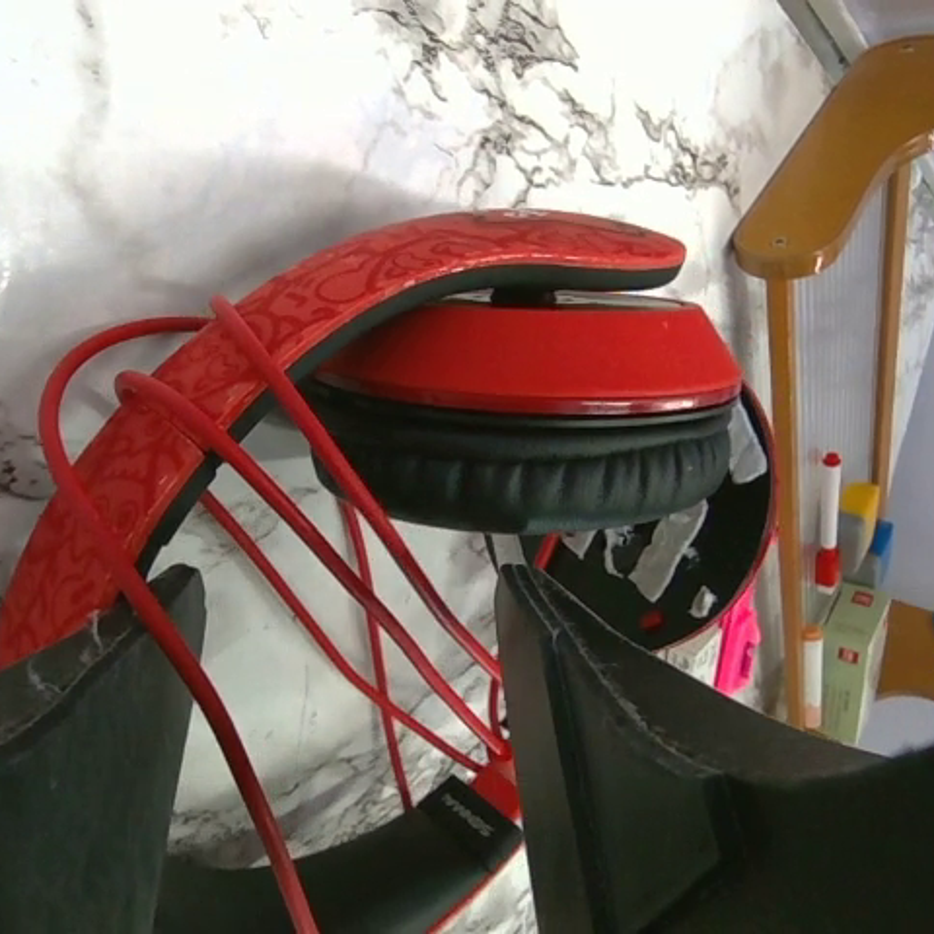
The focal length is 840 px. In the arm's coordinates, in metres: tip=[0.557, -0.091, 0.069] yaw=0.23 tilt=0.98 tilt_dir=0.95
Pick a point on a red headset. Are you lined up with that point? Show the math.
Red headset: pixel (510, 399)
Where the gripper would land if lowered vertically: (192, 522)
Offset right in the picture ≈ 0.020 m
Offset up in the picture ≈ 0.032 m
Picture right, in the arm's axes = (cos(yaw), sin(yaw)) = (cos(0.23), sin(0.23)) = (0.974, 0.228)
Picture up, in the arm's axes = (-sin(yaw), cos(yaw)) = (-0.228, 0.974)
Move = offset right * picture right + offset up * picture up = 0.020 * (0.974, 0.228) + 0.032 * (-0.228, 0.974) = (0.012, 0.036) m
Target = tip + move = (0.557, -0.091) + (0.012, 0.036) = (0.569, -0.055) m
Distance to move = sqrt(0.012^2 + 0.036^2) = 0.038 m
Lined up (within 0.02 m)? 0.038 >= 0.02, so no
